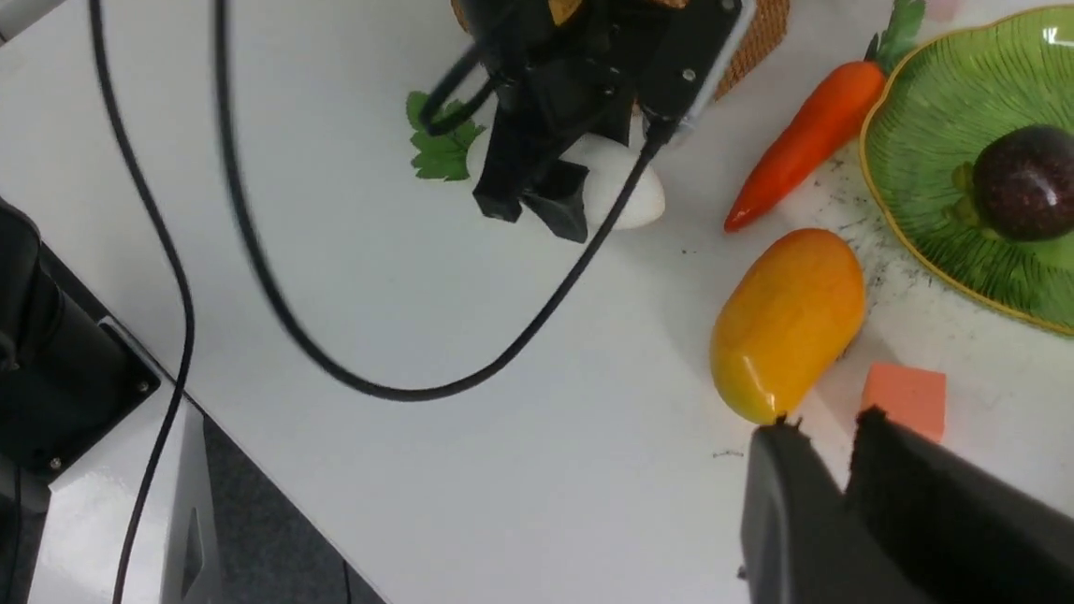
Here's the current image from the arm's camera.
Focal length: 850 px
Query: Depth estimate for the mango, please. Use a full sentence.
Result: Relative to the camera, the mango sits at a depth of 447mm.
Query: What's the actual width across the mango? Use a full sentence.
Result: From the image, the width of the mango is estimated at 64mm.
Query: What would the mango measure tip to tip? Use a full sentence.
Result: Physically, the mango is about 111mm in length.
